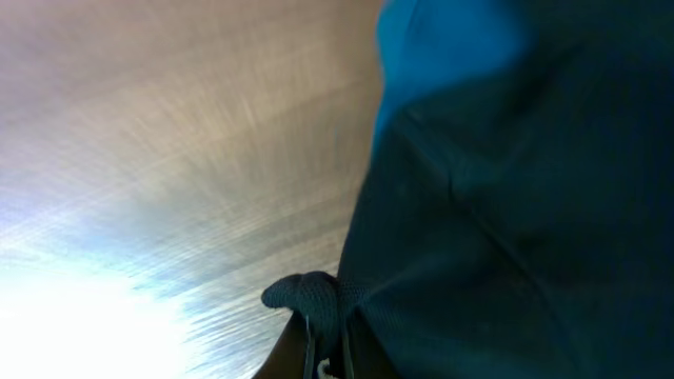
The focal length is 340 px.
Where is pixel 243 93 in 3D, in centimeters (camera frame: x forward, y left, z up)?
(20.0, 5.3, 5.6)

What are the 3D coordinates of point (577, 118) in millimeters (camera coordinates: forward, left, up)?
(213, -153, 44)

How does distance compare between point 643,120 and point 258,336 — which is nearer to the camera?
point 258,336

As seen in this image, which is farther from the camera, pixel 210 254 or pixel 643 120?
pixel 643 120

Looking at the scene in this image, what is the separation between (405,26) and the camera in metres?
0.20

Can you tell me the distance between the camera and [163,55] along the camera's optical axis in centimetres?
20.3

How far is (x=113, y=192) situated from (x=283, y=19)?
14.2 centimetres

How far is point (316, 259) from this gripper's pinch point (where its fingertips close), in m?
0.09

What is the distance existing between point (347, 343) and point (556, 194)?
194 mm

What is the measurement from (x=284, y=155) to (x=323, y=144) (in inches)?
0.90

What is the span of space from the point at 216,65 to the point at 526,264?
21.3 centimetres

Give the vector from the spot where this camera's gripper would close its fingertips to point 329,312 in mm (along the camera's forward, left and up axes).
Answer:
(-12, 1, 5)

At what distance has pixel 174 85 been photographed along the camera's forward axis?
201 millimetres

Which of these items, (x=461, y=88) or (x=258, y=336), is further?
(x=461, y=88)

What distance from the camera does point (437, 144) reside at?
7.91 inches

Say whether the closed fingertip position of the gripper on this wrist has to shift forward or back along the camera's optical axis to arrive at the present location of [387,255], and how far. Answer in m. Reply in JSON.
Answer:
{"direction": "forward", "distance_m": 0.094}

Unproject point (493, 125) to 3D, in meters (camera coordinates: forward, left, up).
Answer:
(0.208, -0.098, 0.038)

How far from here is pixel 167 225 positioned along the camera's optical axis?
189 millimetres

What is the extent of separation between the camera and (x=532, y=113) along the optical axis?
21.2cm

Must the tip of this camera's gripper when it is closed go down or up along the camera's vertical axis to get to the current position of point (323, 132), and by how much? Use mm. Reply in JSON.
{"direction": "up", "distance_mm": 67}

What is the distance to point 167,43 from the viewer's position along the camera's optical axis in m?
0.20

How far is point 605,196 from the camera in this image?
206 mm

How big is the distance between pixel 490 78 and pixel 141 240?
0.23m

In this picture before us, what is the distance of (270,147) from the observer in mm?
195

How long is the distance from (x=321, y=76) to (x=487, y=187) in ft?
0.39
